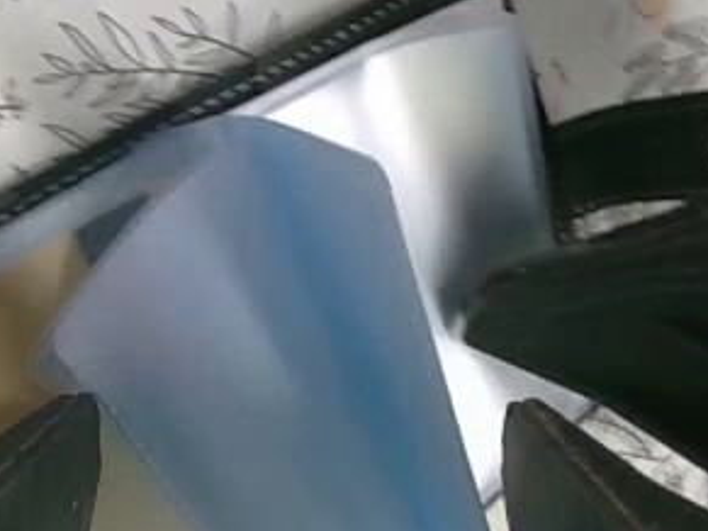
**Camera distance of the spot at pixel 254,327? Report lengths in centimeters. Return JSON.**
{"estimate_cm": 16.8}

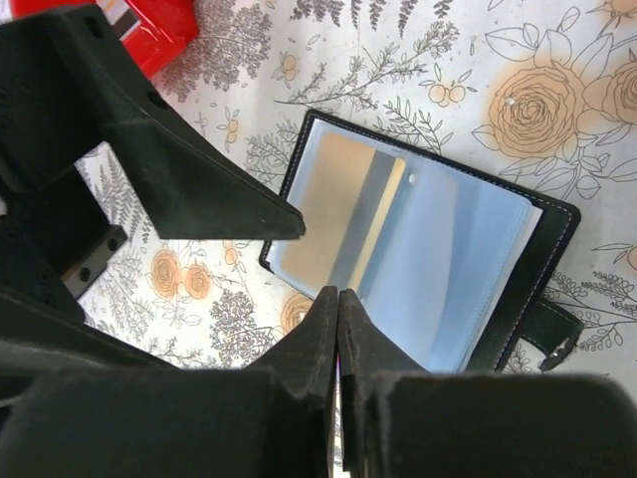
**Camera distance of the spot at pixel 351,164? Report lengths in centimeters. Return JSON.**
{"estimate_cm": 23.7}

